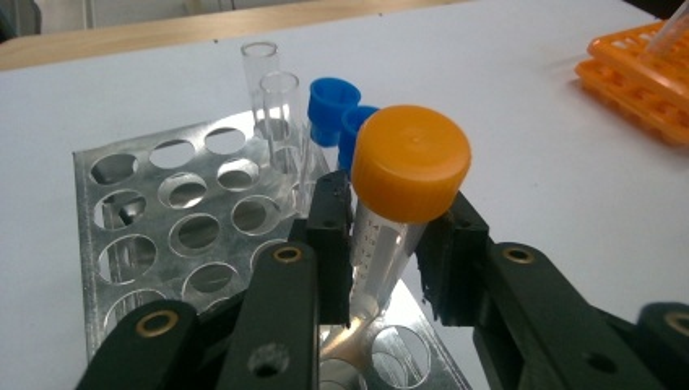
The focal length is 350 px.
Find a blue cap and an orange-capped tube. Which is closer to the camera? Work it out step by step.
Blue cap: at (335, 95), depth ≈ 9.5 cm
Orange-capped tube: at (416, 176), depth ≈ 6.7 cm
Comparison: 6.7 < 9.5
Answer: orange-capped tube
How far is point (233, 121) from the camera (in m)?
0.171
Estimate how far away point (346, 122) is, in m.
0.082
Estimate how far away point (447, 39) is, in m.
0.402
